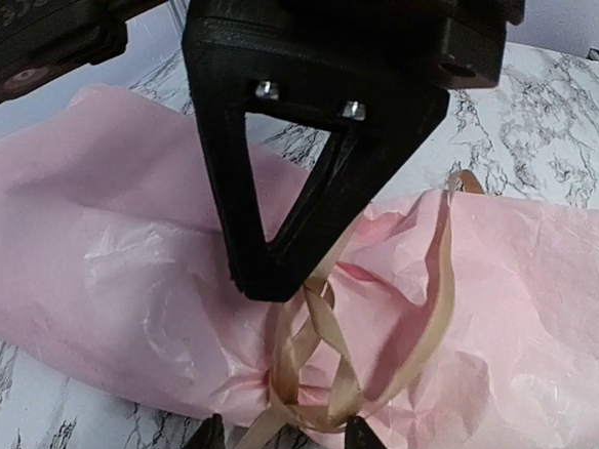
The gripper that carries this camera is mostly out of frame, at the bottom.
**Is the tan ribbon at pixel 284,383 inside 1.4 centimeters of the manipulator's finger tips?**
No

